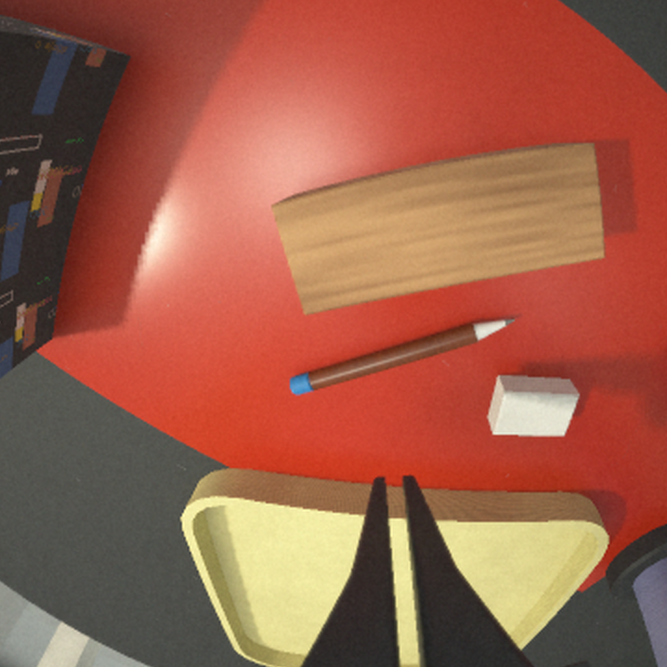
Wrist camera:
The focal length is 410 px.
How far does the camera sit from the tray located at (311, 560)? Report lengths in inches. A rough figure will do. The depth is 10 inches.
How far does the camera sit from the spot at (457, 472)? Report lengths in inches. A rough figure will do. The depth is 8 inches.
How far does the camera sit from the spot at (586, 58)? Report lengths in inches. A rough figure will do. The depth is 5 inches.
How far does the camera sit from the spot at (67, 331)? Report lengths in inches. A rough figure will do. The depth is 8 inches.
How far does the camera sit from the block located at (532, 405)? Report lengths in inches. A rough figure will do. The depth is 7 inches.
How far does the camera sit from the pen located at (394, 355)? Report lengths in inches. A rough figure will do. The depth is 7 inches.
